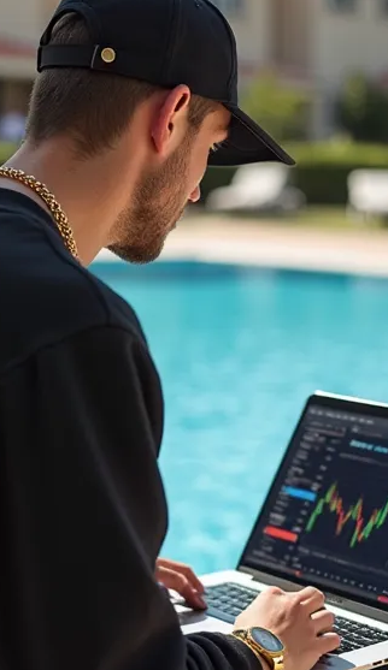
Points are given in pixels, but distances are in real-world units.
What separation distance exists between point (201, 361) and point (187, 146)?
11492 mm

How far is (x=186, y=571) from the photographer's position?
2.57m

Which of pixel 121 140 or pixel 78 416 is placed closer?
pixel 78 416

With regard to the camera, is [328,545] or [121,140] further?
[328,545]

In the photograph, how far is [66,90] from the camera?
77.1 inches

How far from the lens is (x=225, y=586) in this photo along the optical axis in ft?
8.93

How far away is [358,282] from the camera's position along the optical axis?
61.8 feet

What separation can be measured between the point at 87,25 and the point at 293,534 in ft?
3.85

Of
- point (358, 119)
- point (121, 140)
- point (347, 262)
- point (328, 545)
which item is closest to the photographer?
point (121, 140)

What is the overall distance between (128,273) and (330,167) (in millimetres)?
12127

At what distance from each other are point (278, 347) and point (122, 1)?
1259 centimetres

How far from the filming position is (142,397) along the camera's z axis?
67.7 inches

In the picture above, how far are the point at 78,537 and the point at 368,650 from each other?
0.79 metres

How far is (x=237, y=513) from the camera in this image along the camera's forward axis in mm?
8623

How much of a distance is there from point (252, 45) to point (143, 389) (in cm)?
4004

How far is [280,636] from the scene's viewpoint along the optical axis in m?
2.09

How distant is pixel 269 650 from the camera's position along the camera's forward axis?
6.63 ft

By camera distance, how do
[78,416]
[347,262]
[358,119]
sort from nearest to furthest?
[78,416], [347,262], [358,119]

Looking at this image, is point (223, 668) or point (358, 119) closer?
point (223, 668)

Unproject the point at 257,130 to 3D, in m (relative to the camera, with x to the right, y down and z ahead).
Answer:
(0.11, -0.34, 2.29)

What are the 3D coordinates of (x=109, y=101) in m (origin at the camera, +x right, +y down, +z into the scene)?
(-0.12, -0.33, 1.95)

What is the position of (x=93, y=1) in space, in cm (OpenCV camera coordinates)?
(-15, -50, 203)

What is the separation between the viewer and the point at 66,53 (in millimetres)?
1981
